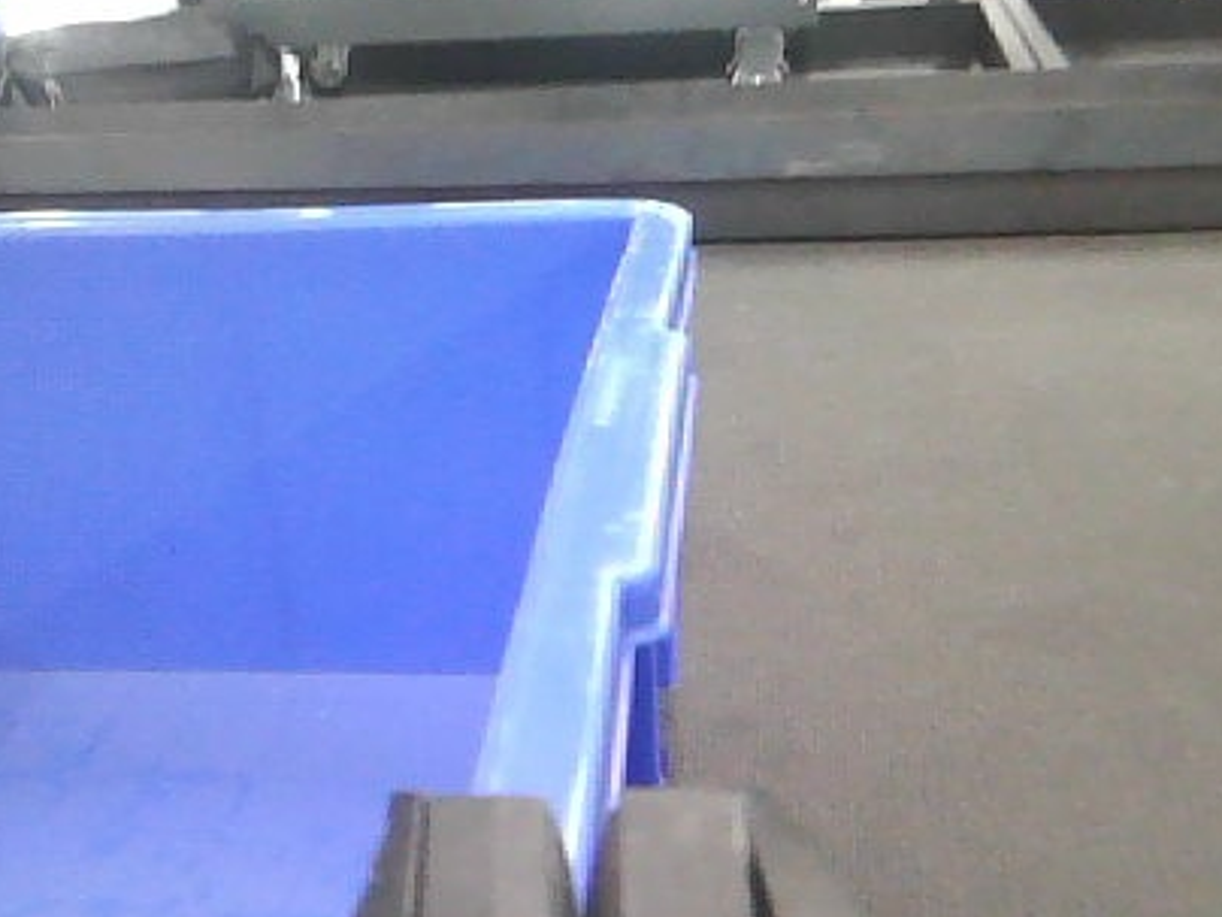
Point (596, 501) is 17.0 cm above the table.
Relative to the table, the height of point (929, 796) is 0.0 cm.
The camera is 30.1 cm above the table.
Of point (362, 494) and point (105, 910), point (362, 494) is higher.
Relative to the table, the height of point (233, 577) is 4.1 cm.
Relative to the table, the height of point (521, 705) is 17.0 cm.
